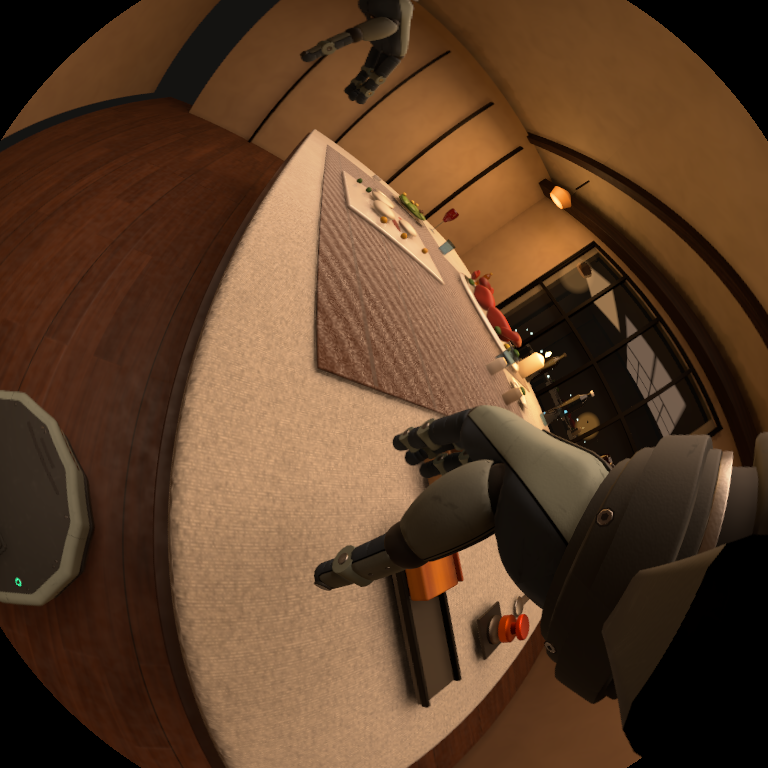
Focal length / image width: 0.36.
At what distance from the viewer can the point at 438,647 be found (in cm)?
21.9

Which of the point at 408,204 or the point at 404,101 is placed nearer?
the point at 408,204

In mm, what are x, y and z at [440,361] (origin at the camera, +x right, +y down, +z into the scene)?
(138, -55, 659)

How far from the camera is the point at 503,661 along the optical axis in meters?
0.287

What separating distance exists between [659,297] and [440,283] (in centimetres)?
318.7

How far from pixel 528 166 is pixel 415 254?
14.225ft

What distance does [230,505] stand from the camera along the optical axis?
0.190 m

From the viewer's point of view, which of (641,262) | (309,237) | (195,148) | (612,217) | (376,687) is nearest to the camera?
(376,687)

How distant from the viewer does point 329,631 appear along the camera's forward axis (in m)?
0.179

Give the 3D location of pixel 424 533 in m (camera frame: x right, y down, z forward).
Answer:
(0.012, 0.046, 0.075)

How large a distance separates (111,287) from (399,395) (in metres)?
1.289

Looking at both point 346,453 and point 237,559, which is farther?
point 346,453

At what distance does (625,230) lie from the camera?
2.285 meters

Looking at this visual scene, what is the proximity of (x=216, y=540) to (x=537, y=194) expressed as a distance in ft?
18.501

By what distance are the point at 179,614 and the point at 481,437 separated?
24.4cm

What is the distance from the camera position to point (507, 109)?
2237 millimetres

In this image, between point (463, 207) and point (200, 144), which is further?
point (463, 207)

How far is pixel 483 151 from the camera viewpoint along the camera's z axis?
2904mm

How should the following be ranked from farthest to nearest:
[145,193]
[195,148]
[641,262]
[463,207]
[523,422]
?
1. [463,207]
2. [641,262]
3. [195,148]
4. [145,193]
5. [523,422]

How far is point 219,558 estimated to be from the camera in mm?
158

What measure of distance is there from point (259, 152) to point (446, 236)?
332.7 centimetres

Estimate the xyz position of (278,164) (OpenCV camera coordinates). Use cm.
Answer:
(-134.9, -280.7, 252.7)

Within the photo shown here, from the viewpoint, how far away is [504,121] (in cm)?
242.3
